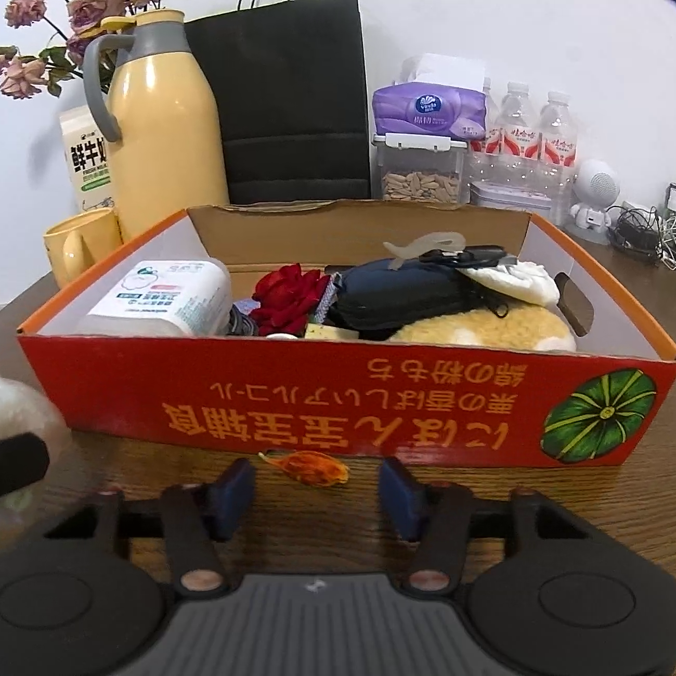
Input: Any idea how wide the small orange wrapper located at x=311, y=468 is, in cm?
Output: approx. 1.4 centimetres
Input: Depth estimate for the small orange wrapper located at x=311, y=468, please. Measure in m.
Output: approx. 0.163 metres
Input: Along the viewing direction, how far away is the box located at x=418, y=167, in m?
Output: approx. 0.407 metres
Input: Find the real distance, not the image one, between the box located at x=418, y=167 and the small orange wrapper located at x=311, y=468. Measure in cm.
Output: approx. 39.9 centimetres
